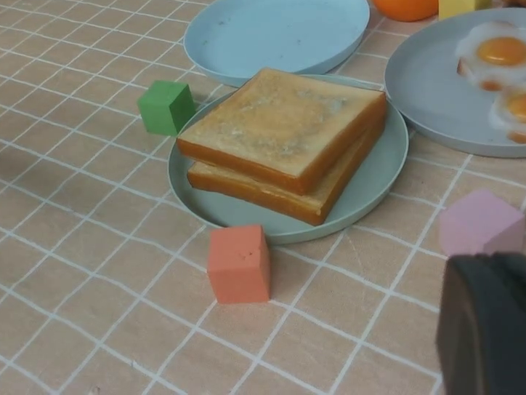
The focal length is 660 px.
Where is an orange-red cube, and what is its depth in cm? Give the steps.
Position in the image: (239, 262)
Opposite edges: (236, 227), (241, 302)
Size in pixels = √((241 − 236)² + (302 − 227)²) = 75 px
Actual size ≈ 4.8 cm
Distance from the camera = focal length × actual size / size in pixels = 660 × 4.8 / 75 = 42.2 cm
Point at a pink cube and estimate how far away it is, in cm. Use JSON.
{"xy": [480, 224], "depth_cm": 39.4}
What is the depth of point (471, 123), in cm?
50.9
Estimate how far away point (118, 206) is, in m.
0.526
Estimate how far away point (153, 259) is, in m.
0.474
